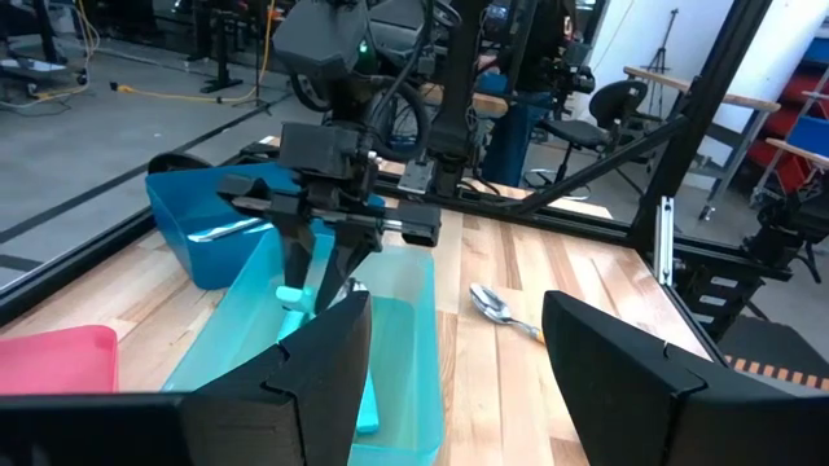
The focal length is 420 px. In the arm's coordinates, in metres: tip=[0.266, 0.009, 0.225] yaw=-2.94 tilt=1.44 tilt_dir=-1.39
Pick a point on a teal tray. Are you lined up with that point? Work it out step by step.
Teal tray: pixel (249, 324)
Spot straight below the gripper: below the picture
Error right in the picture ≈ -0.134 m
Error up in the picture ≈ 0.228 m
Picture right, in the arm's axes = (cos(yaw), sin(yaw)) = (cos(-2.94), sin(-2.94)) = (-0.980, -0.200)
Picture up, in the arm's axes = (-sin(yaw), cos(yaw)) = (0.200, -0.980)
Move = error right × picture right + error up × picture up = -0.134 × (-0.980, -0.200) + 0.228 × (0.200, -0.980) = (0.177, -0.197) m
New position = tip + move = (0.266, 0.009) + (0.177, -0.197) = (0.443, -0.188) m
Distance to move = √(0.177² + (-0.197)²) = 0.265 m
Lined up (within 0.02 m)? 0.265 ≥ 0.02, so no
